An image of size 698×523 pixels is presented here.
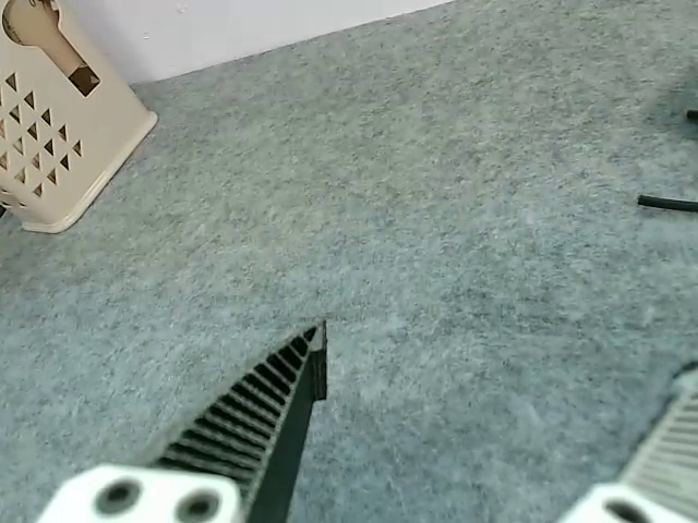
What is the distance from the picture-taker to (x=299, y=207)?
292 millimetres

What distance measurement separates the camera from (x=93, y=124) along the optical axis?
1.280 feet

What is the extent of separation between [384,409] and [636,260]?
0.114 metres

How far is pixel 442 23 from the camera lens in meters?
0.365

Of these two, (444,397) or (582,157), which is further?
(582,157)

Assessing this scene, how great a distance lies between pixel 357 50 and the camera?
1.272ft

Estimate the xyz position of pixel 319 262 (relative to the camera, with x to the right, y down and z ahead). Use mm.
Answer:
(-15, 0, 257)

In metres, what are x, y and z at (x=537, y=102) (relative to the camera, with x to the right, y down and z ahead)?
(0.104, -0.087, 0.273)

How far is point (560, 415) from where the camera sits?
169mm

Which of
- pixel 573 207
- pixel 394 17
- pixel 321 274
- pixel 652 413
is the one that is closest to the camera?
pixel 652 413

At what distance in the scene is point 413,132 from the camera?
296mm

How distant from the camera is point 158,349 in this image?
0.261 meters

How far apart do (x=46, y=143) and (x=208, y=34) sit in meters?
0.180

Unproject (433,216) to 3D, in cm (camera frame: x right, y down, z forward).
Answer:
(4.3, -2.3, 24.8)

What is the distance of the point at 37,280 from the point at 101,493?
0.331m

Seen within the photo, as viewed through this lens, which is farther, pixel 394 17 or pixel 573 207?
pixel 394 17

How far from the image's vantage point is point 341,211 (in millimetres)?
276

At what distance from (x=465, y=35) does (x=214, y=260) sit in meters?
0.230

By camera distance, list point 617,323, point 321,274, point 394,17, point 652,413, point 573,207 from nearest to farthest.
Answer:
point 652,413 < point 617,323 < point 573,207 < point 321,274 < point 394,17

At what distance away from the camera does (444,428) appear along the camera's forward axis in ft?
0.590

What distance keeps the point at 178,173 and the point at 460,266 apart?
0.791 feet

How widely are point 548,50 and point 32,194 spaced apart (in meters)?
0.362

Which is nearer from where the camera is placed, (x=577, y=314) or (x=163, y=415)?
(x=577, y=314)
